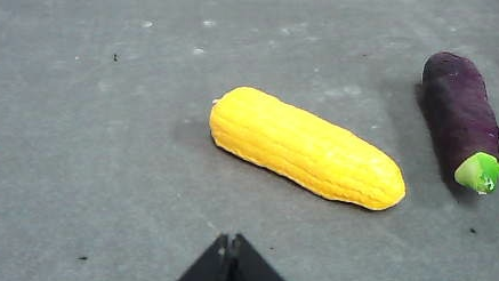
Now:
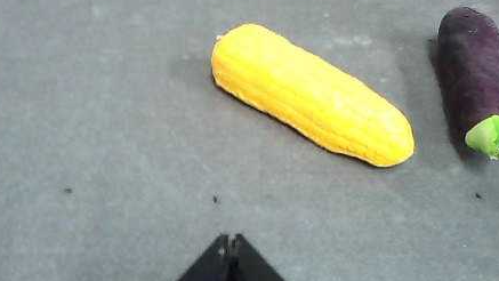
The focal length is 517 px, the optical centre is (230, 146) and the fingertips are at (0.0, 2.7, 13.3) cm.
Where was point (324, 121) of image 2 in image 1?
[319, 171]
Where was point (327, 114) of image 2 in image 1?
[320, 165]
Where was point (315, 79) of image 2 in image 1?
[307, 132]
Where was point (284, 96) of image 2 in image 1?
[279, 151]
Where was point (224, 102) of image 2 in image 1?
[224, 161]
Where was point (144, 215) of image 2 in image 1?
[155, 275]
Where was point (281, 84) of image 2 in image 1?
[275, 140]
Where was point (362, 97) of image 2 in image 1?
[351, 146]
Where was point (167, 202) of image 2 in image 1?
[176, 261]
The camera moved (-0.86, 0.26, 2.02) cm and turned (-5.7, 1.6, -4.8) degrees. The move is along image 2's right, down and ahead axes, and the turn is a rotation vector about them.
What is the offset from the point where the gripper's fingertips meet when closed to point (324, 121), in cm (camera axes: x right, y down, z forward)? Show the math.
In image 1: (319, 171)
Lens distortion: small
Without the rotation = (319, 171) rotated by (5.7, -1.6, 4.8) degrees = (304, 126)
Disparity in x = 304 − 324 = -20 px
Pixels from centre = 304 − 230 = 74 px
Depth = (focal length × move right − pixels from centre × move ahead) / disparity = (517 × (-0.86) − 74 × 2.02) / (-20) = (-444.62 − 149.48) / (-20) = -594.1 / (-20) = 29.7 cm
Right of the camera = (x − centre x) × depth / focal length = (324 − 230) × 29.7 / 517 = 5.4 cm
Down from the camera = (y − centre y) × depth / focal length = (121 − 146) × 29.7 / 517 = -1.4 cm
From the fingertips = (right, down, depth) − fingertips = (5.4, -1.4, 29.7) − (0.0, 2.7, 13.3) = (5.4, -4.1, 16.4) cm
Would the fingertips close on that exact spot? no
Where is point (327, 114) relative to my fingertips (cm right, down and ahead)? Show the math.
In image 1: (320, 165)
Lens distortion: small
Without the rotation = (320, 165) rotated by (5.7, -1.6, 4.8) degrees = (306, 120)
Disparity in x = 306 − 327 = -21 px
Pixels from centre = 306 − 230 = 76 px
Depth = (focal length × move right − pixels from centre × move ahead) / disparity = (517 × (-0.86) − 76 × 2.02) / (-21) = (-444.62 − 153.52) / (-21) = -598.14 / (-21) = 28.5 cm
Right of the camera = (x − centre x) × depth / focal length = (327 − 230) × 28.5 / 517 = 5.3 cm
Down from the camera = (y − centre y) × depth / focal length = (114 − 146) × 28.5 / 517 = -1.8 cm
From the fingertips = (right, down, depth) − fingertips = (5.3, -1.8, 28.5) − (0.0, 2.7, 13.3) = (5.3, -4.5, 15.2) cm
Would the fingertips close on that exact spot? no
